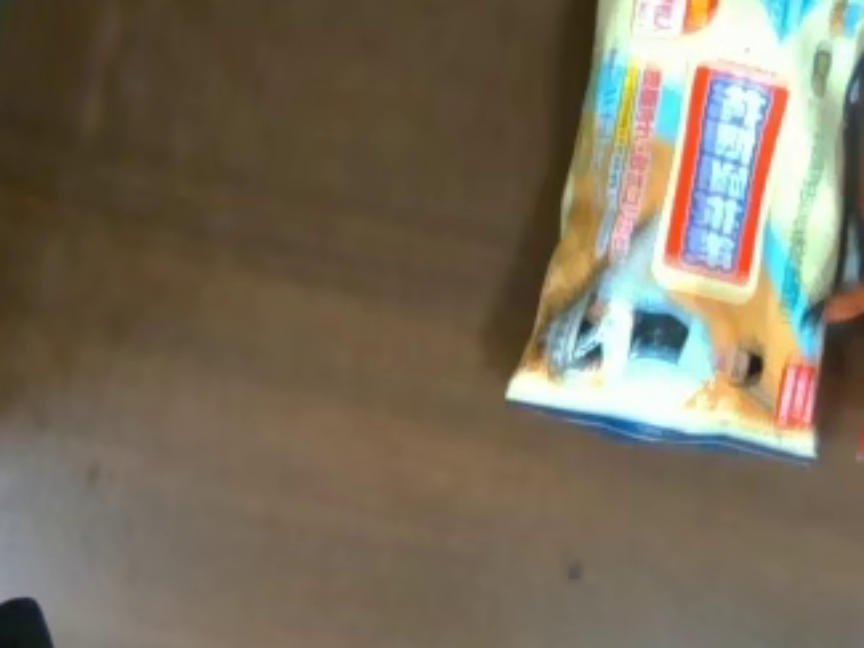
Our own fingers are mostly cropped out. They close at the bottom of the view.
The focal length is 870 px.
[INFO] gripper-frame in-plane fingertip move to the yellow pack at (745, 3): 10.7 cm right, 3.9 cm up
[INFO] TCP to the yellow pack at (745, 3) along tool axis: 31.0 cm
